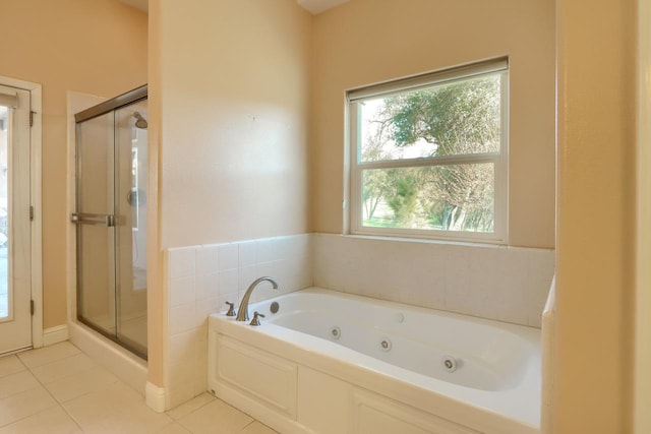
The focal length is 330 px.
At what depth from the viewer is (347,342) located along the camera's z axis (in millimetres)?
2363

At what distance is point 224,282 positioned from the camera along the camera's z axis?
2.12 meters

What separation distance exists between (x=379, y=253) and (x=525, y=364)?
1117 mm

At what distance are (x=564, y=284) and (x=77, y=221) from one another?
328 centimetres

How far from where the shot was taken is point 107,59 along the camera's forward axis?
2.84 m

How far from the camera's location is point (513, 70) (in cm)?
194

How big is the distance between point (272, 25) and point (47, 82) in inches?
71.2

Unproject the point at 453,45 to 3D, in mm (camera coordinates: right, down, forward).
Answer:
(830, -1117, 2146)

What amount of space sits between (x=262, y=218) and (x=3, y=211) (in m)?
1.91

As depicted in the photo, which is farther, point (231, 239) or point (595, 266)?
point (231, 239)

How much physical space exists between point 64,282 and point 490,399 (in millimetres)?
3174

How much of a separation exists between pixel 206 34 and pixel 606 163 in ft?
7.12

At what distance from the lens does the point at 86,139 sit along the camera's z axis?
8.87 feet

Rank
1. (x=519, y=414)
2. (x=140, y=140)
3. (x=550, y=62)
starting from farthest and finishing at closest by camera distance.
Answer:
(x=140, y=140) → (x=550, y=62) → (x=519, y=414)

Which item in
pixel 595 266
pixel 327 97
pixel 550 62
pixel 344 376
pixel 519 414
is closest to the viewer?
pixel 595 266

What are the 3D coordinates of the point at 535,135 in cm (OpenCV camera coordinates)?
(120, -46, 188)

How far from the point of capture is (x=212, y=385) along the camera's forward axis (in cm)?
203

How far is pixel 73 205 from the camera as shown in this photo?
2.75 m

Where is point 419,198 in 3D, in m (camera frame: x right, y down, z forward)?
(0.69, -0.13, 2.40)

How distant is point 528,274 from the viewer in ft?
6.22

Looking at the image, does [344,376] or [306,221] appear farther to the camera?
[306,221]

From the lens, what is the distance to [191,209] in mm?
1961

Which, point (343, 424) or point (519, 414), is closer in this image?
point (519, 414)
